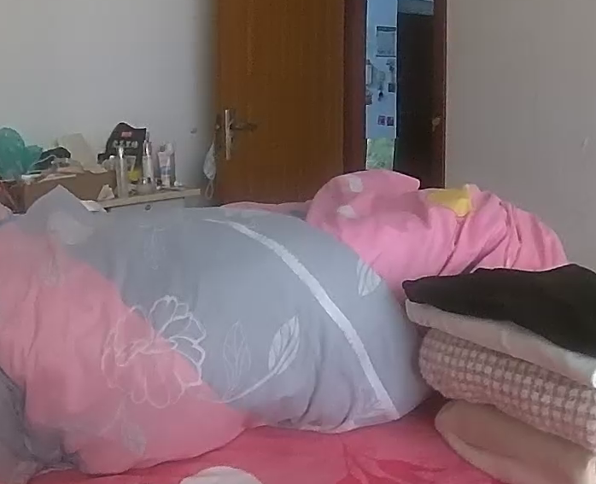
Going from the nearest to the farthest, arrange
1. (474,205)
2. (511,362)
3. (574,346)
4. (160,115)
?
1. (574,346)
2. (511,362)
3. (474,205)
4. (160,115)

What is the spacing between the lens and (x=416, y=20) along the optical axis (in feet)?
8.797

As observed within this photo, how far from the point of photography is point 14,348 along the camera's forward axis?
2.097 ft

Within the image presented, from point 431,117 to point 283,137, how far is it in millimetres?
699

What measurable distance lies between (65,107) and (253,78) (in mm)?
825

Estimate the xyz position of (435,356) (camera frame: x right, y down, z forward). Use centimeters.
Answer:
(15.5, 12.8, 70.5)

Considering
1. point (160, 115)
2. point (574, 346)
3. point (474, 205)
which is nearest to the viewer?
point (574, 346)

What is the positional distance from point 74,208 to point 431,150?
1.787m

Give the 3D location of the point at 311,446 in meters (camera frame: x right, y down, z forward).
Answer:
(0.013, 0.246, 0.751)

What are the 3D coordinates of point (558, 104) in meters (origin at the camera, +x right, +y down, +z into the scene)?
(0.764, -0.447, 1.825)

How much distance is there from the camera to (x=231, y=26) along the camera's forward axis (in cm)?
259.8

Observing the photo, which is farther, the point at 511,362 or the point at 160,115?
the point at 160,115

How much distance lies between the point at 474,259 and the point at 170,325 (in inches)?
16.62

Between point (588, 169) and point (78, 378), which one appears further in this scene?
point (588, 169)

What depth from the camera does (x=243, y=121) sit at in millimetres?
2711

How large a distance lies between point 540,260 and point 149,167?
2054 mm

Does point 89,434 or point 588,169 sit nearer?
point 89,434

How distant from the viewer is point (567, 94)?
1785mm

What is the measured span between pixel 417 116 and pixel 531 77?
2.928 feet

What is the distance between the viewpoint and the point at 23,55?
256.4 centimetres

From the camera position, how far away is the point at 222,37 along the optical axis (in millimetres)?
2586

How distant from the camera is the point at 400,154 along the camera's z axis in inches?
118.30

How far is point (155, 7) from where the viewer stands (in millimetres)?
2732
